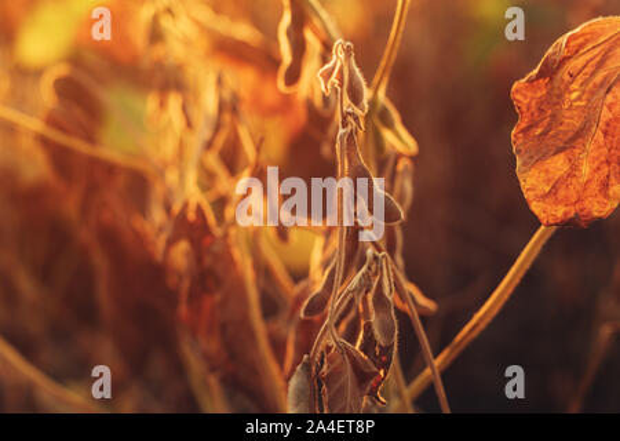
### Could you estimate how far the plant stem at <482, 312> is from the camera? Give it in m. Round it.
Roughly 0.52 meters.

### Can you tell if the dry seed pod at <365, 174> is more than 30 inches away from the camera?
No.

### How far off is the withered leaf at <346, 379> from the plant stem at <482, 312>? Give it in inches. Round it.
Roughly 3 inches.

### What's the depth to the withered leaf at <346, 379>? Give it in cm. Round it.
Roughly 48 centimeters.

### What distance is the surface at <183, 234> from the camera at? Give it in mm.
Roughly 587 millimeters.

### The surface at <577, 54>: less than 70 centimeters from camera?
Yes.

